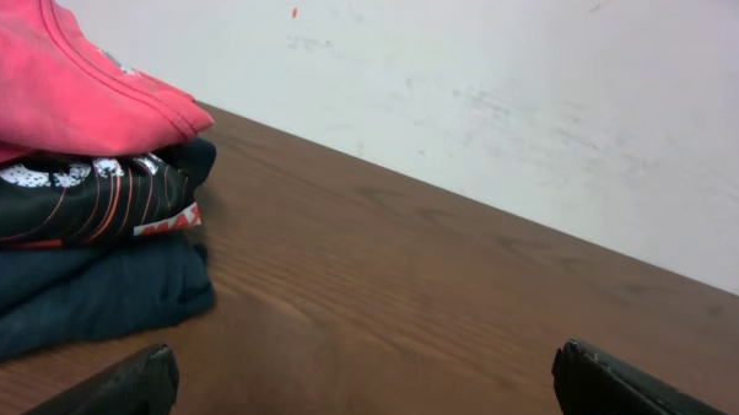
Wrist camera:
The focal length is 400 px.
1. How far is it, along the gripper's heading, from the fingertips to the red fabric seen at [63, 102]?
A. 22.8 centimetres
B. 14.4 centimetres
B
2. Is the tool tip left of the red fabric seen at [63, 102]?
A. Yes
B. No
B
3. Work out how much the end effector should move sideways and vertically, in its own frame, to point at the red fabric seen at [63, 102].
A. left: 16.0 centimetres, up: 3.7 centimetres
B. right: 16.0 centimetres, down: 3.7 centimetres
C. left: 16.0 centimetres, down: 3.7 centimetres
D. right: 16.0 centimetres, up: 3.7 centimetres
A
